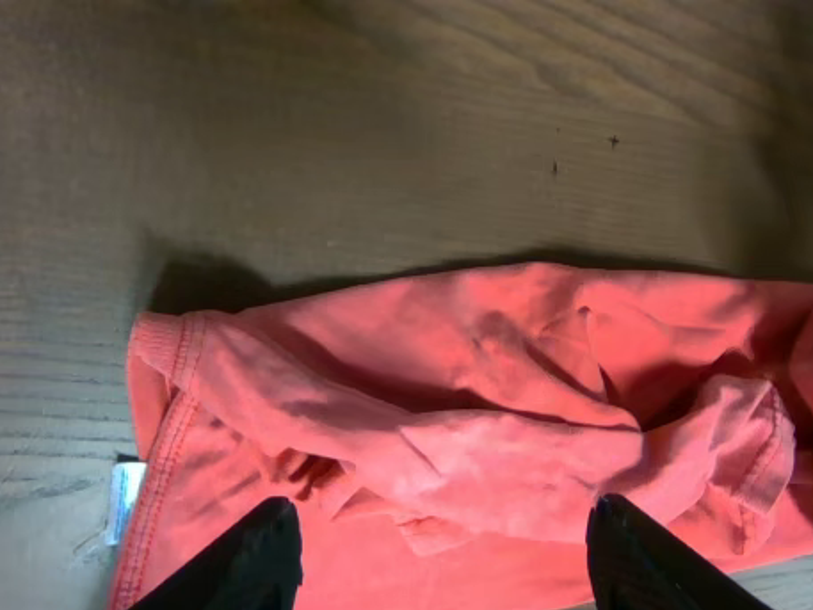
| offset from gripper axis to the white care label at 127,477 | left by 12.4 cm and down by 8.2 cm |
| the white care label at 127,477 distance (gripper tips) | 18.1 cm |
